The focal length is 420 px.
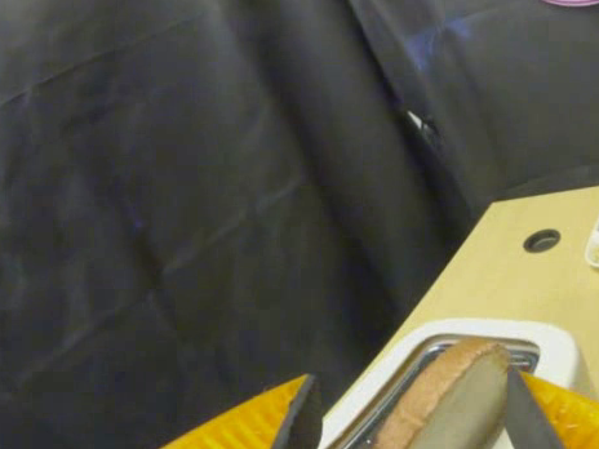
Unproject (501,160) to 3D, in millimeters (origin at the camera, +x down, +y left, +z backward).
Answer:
(-157, -421, -811)

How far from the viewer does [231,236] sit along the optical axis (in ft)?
2.26

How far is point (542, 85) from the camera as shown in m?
0.66

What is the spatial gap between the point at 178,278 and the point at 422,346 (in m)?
0.47

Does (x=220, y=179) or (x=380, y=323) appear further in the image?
(x=380, y=323)

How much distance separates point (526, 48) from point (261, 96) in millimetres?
498

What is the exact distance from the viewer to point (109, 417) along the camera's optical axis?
559mm

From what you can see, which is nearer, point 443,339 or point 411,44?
point 443,339

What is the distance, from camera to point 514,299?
47.4 cm

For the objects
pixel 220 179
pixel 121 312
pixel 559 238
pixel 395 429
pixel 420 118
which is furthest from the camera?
pixel 420 118

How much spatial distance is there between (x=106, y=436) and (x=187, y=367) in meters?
0.21

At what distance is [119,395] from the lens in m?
0.57

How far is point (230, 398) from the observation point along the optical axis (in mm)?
654

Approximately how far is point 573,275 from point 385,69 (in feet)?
2.06

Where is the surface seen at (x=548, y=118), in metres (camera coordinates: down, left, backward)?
(-0.239, -0.464, -0.684)

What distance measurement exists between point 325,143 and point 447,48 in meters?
0.34

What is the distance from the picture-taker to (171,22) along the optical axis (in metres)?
0.64

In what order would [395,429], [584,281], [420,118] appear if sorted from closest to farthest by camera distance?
1. [395,429]
2. [584,281]
3. [420,118]

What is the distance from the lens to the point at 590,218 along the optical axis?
0.52 meters

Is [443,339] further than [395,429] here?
Yes

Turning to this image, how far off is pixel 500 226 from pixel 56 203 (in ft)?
2.35

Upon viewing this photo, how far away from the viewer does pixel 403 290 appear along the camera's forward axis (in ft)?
2.90

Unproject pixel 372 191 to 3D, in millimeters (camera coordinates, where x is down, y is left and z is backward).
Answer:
(-76, -144, -836)
